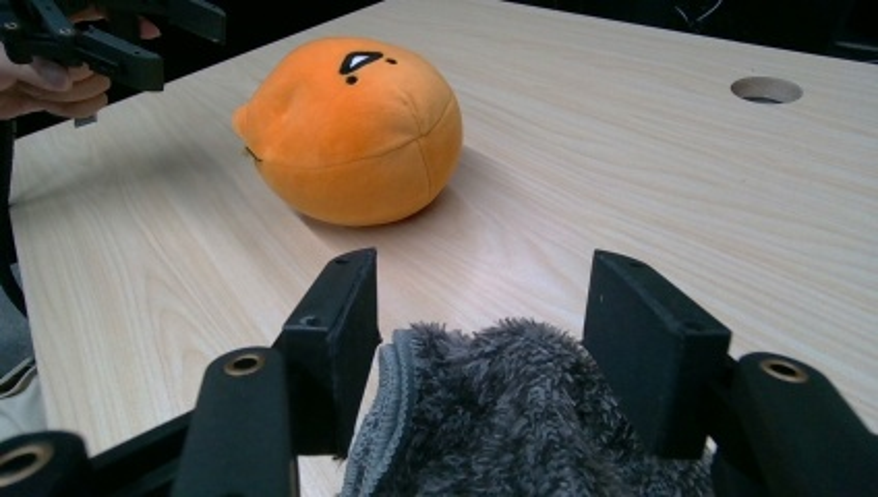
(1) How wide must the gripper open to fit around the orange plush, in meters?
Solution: 0.117 metres.
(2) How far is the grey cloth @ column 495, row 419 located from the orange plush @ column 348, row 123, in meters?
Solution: 0.168 metres.
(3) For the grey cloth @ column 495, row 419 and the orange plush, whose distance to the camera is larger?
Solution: The orange plush.
